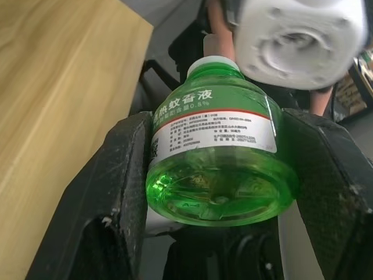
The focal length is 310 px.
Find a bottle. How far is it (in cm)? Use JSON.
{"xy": [215, 150], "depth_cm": 7.3}
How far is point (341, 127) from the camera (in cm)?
7.5
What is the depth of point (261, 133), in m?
0.08
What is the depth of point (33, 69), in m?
0.41
